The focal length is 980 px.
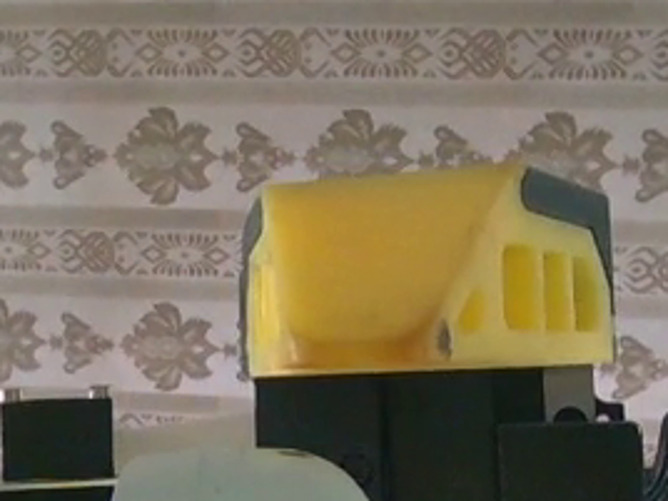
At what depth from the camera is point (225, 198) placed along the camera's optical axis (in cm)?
70.0

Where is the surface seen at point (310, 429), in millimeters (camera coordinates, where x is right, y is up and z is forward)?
(-5, -34, 181)

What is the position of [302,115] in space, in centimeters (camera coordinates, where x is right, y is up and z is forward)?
(-2.3, 9.2, 68.6)

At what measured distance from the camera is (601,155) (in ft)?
2.22

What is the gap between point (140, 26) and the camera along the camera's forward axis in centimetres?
68.1

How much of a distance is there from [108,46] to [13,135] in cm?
9.6

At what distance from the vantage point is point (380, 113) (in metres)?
0.68

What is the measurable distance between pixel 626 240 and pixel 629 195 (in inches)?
1.20

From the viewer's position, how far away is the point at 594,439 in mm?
182

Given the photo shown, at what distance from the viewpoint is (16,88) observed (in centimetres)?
69.4

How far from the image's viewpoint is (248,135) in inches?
27.19

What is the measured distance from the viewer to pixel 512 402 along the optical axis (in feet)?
0.61

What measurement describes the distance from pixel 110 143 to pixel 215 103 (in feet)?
0.27

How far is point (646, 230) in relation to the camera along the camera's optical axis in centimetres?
68.4

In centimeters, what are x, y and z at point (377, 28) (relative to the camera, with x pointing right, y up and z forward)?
(2.7, 14.6, 67.2)

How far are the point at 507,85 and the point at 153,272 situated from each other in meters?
0.28
